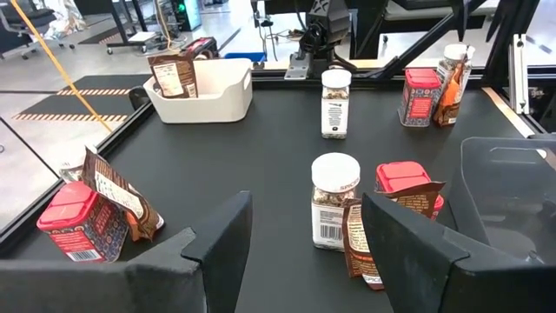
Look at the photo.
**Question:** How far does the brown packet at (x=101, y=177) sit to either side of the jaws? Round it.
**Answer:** left 20 cm

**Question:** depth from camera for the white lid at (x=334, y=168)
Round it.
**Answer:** 27 cm

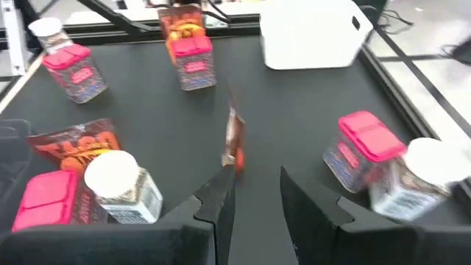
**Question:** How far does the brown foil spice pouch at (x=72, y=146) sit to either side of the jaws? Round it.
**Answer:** left 18 cm

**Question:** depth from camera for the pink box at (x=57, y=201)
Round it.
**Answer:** 23 cm

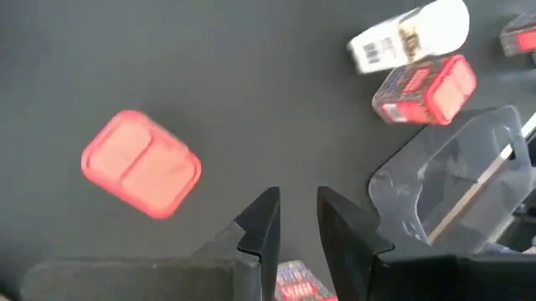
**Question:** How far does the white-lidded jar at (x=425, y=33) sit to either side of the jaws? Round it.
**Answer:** right 12 cm

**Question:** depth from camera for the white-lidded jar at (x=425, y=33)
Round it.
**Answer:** 23 cm

